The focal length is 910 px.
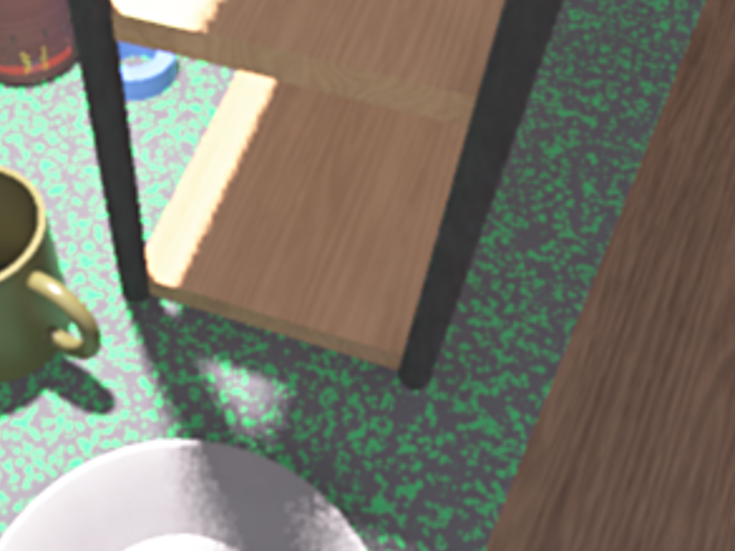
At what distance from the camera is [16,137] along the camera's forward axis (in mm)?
549

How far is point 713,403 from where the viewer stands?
1.58 m

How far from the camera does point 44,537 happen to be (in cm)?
39.8

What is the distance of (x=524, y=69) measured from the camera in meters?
0.30

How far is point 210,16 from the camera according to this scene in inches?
13.25

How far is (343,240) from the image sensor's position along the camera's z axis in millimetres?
513

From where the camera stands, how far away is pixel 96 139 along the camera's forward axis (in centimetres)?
38.5

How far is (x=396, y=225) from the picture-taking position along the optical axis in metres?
0.52

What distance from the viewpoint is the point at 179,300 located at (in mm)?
492
